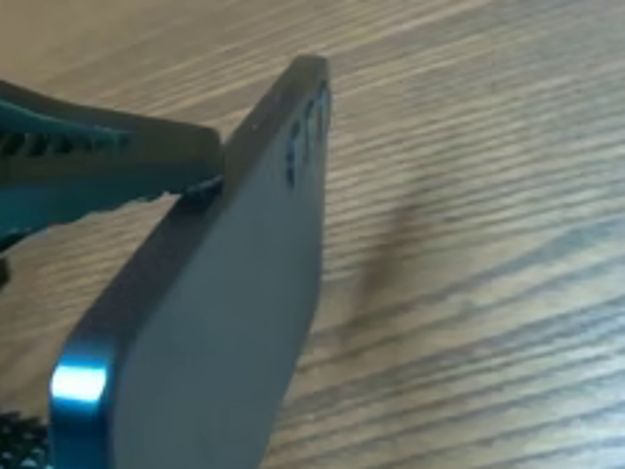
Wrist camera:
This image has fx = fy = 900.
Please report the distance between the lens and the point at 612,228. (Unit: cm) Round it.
29
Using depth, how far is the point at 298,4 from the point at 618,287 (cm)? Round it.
18
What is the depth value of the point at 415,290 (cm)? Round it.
31
